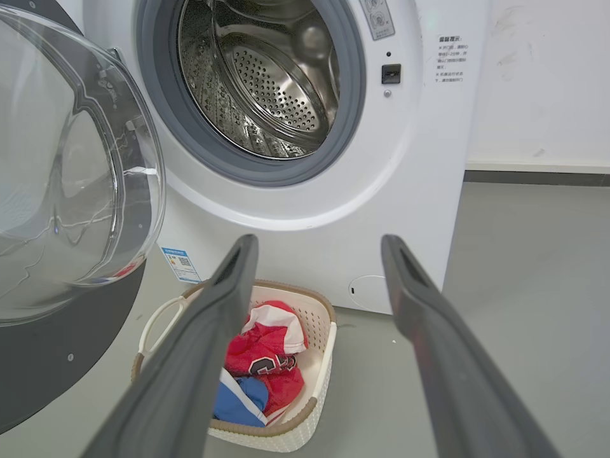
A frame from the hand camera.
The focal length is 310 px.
What distance is point (150, 39) from the camera at?
1) 45 cm
2) 30 cm
1
What's the camera depth reading for point (515, 61)?
1) 156 cm
2) 621 cm
3) 311 cm
4) 78 cm
4
Which is the far one, point (269, 249) or point (356, 54)?
1) point (356, 54)
2) point (269, 249)
2
Check the photo: how much farther is point (176, 265) than point (302, 329)?
1) 18 cm
2) 25 cm
1
distance camera point (351, 343)
1) 101 cm
2) 64 cm
2
So how far is point (515, 61) from point (302, 329)?
1) 85 cm
2) 50 cm
3) 30 cm
4) 18 cm
1
So how far is point (176, 265) from point (150, 39)?
1) 103 cm
2) 48 cm
2
